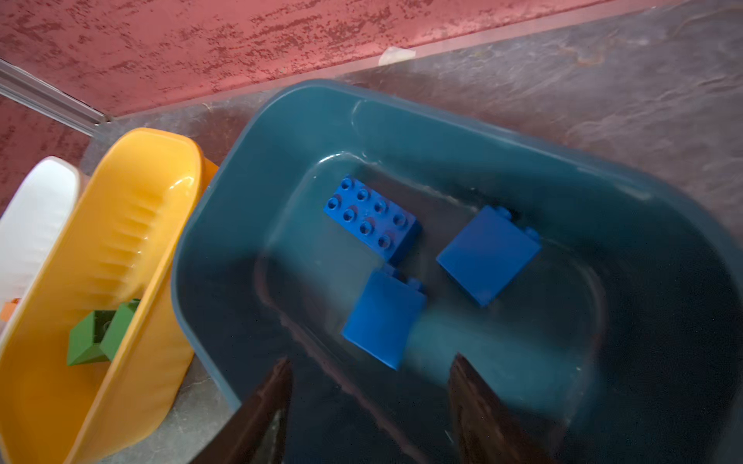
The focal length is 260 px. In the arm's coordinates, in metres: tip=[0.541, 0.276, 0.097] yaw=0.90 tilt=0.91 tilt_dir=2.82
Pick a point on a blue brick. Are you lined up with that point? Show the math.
Blue brick: pixel (390, 305)
Going straight down, the gripper lands at: (399, 361)
Offset right in the image ≈ -0.003 m
Offset up in the image ≈ 0.026 m
Image right, in the arm's axes = (cos(yaw), sin(yaw)) = (cos(0.90), sin(0.90)) = (0.622, 0.783)
Image up, in the arm's axes = (-sin(yaw), cos(yaw)) = (-0.783, 0.622)
Move = offset right · image right + offset up · image up = -0.003 · (0.622, 0.783) + 0.026 · (-0.783, 0.622) = (-0.022, 0.014) m
Goal = tip + move = (0.541, 0.276) + (-0.022, 0.014) = (0.519, 0.290) m
Length of the move = √((-0.022)² + 0.014²) = 0.026 m
Lined up (within 0.02 m)? 0.026 ≥ 0.02, so no
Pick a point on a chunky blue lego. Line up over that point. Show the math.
Chunky blue lego: pixel (491, 250)
Going straight down, the gripper lands at: (399, 361)
Offset right in the image ≈ 0.050 m
Offset up in the image ≈ 0.049 m
Image right, in the arm's axes = (cos(yaw), sin(yaw)) = (cos(0.90), sin(0.90)) = (0.622, 0.783)
Image up, in the arm's axes = (-sin(yaw), cos(yaw)) = (-0.783, 0.622)
Move = offset right · image right + offset up · image up = 0.050 · (0.622, 0.783) + 0.049 · (-0.783, 0.622) = (-0.007, 0.070) m
Goal = tip + move = (0.541, 0.276) + (-0.007, 0.070) = (0.534, 0.346) m
Length of the move = √((-0.007)² + 0.070²) = 0.070 m
Already lined up (within 0.02 m)? 0.070 ≥ 0.02, so no
